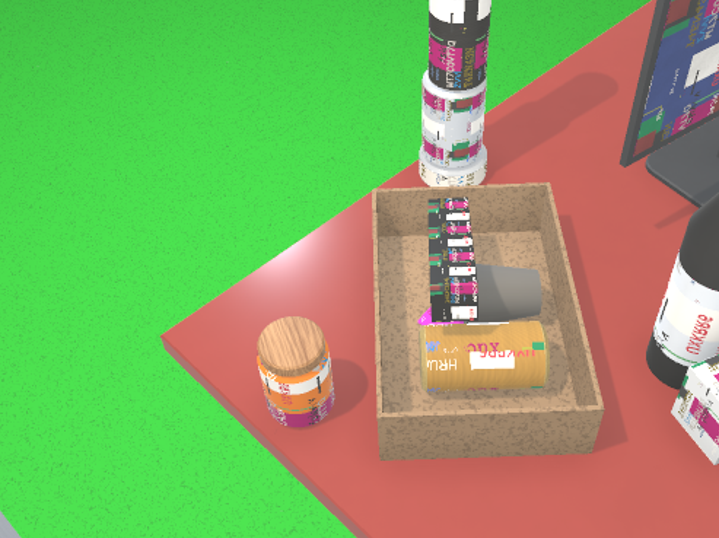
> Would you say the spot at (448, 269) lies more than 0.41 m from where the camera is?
Yes
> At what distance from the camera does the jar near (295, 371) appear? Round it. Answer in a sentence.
Its depth is about 0.76 m.
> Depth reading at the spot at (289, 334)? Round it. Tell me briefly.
Estimated at 0.78 m.
